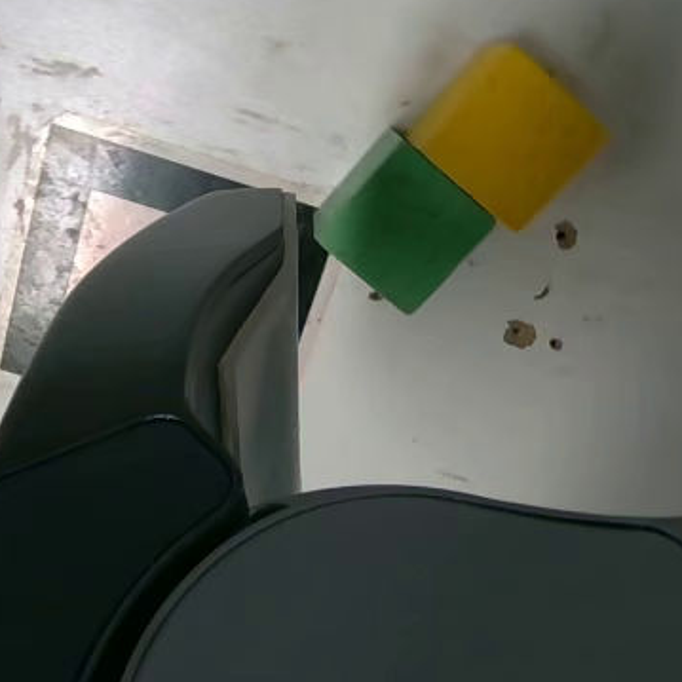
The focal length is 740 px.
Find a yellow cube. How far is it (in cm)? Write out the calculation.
Location: (506, 130)
Edges: (461, 186), (556, 82)
Size in pixels = √((556 - 461)² + (186 - 82)²) = 141 px
True size ≈ 4.2 cm
Distance = focal length · true size / size in pixels = 740 · 4.2 / 141 = 22.0 cm
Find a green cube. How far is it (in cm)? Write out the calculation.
Location: (396, 223)
Edges: (356, 273), (444, 173)
Size in pixels = √((444 - 356)² + (273 - 173)²) = 133 px
True size ≈ 4.1 cm
Distance = focal length · true size / size in pixels = 740 · 4.1 / 133 = 22.8 cm
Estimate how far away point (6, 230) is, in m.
0.272
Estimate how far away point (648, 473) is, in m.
0.291
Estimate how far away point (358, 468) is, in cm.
29.6
